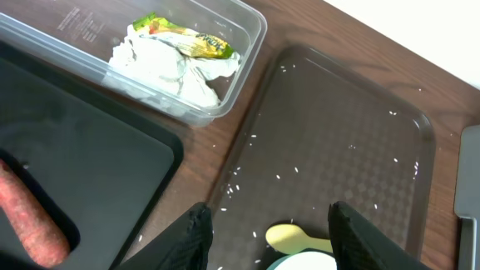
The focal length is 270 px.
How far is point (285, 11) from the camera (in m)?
0.43
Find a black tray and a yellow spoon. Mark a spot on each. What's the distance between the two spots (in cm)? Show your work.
Black tray: pixel (329, 127), depth: about 39.6 cm
Yellow spoon: pixel (289, 240), depth: about 33.1 cm
Difference in the image plane: about 15.2 cm
Depth difference = 39.6 - 33.1 = 6.5 cm
Distance = sqrt(difference in the image plane^2 + depth difference^2) = sqrt(15.2^2 + 6.5^2) = 16.5 cm
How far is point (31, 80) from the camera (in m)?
0.29
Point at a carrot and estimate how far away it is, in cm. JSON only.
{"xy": [43, 239], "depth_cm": 23.9}
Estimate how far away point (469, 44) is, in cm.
44.8
